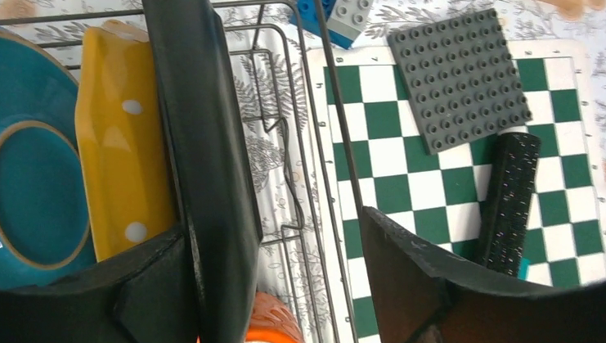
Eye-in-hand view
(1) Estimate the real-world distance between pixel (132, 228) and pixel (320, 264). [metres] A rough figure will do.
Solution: 0.24 m
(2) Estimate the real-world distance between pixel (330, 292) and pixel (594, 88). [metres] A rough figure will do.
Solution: 0.38 m
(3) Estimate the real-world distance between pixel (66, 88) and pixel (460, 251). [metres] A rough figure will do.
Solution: 0.37 m
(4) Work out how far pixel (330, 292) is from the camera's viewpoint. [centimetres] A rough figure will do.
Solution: 32 cm
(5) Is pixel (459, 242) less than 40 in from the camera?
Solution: yes
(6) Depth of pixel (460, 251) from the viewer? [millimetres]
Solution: 360 mm
